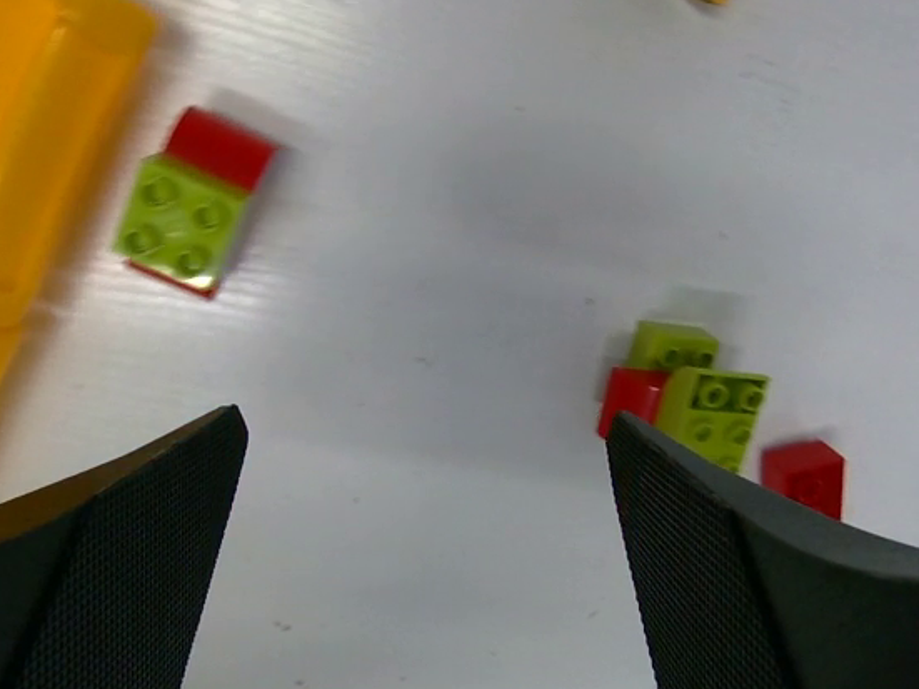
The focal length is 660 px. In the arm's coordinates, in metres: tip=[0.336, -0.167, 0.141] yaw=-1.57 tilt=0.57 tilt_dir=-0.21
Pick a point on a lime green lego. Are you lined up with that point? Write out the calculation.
Lime green lego: pixel (664, 346)
Spot straight below the gripper: (395, 282)
Offset right in the picture ≈ 0.113 m
Offset up in the picture ≈ -0.025 m
Picture right, in the arm's axes = (cos(yaw), sin(yaw)) = (cos(-1.57), sin(-1.57)) = (0.001, -1.000)
Picture up, in the arm's axes = (-sin(yaw), cos(yaw)) = (1.000, 0.001)
Move = offset right × picture right + offset up × picture up = 0.113 × (0.001, -1.000) + (-0.025) × (1.000, 0.001) = (-0.025, -0.113) m
Goal = tip + move = (0.336, -0.167) + (-0.025, -0.113) = (0.311, -0.280) m
Distance to move = √((-0.025)² + (-0.113)²) = 0.116 m
Lined up (within 0.02 m)? 0.116 ≥ 0.02, so no
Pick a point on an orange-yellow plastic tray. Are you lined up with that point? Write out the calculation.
Orange-yellow plastic tray: pixel (75, 54)
Spot straight below the gripper: (395, 282)
Offset right in the picture ≈ -0.097 m
Offset up in the picture ≈ 0.083 m
Picture right, in the arm's axes = (cos(yaw), sin(yaw)) = (cos(-1.57), sin(-1.57)) = (0.001, -1.000)
Picture up, in the arm's axes = (-sin(yaw), cos(yaw)) = (1.000, 0.001)
Move = offset right × picture right + offset up × picture up = -0.097 × (0.001, -1.000) + 0.083 × (1.000, 0.001) = (0.083, 0.097) m
Goal = tip + move = (0.336, -0.167) + (0.083, 0.097) = (0.419, -0.070) m
Distance to move = √(0.083² + 0.097²) = 0.128 m
Lined up (within 0.02 m)? 0.128 ≥ 0.02, so no
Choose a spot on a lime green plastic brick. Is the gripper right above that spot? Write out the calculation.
Lime green plastic brick: pixel (709, 407)
Spot straight below the gripper: (395, 282)
Offset right in the picture ≈ 0.115 m
Offset up in the picture ≈ -0.037 m
Picture right, in the arm's axes = (cos(yaw), sin(yaw)) = (cos(-1.57), sin(-1.57)) = (0.001, -1.000)
Picture up, in the arm's axes = (-sin(yaw), cos(yaw)) = (1.000, 0.001)
Move = offset right × picture right + offset up × picture up = 0.115 × (0.001, -1.000) + (-0.037) × (1.000, 0.001) = (-0.037, -0.115) m
Goal = tip + move = (0.336, -0.167) + (-0.037, -0.115) = (0.299, -0.282) m
Distance to move = √((-0.037)² + (-0.115)²) = 0.121 m
Lined up (within 0.02 m)? 0.121 ≥ 0.02, so no
